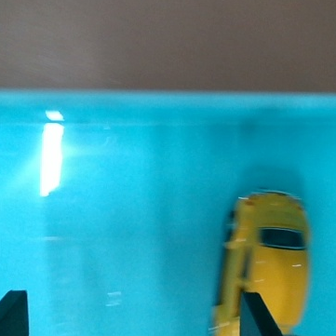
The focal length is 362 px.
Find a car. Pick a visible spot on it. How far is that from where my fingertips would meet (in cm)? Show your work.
Where the fingertips would meet: pixel (135, 299), depth: about 16.4 cm
Car: pixel (267, 272), depth: about 19.0 cm
Forward = object depth - fingertip depth = 19.0 - 16.4 = 2.6 cm
Right of the fingertips: about 6.8 cm
Down from the fingertips: about -0.5 cm
Distance = sqrt(forward^2 + right^2 + down^2) = sqrt(2.6^2 + 6.8^2 + (-0.5)^2) = 7.3 cm
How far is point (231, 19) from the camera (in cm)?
21.2
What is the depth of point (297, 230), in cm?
19.7
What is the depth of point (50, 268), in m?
0.22
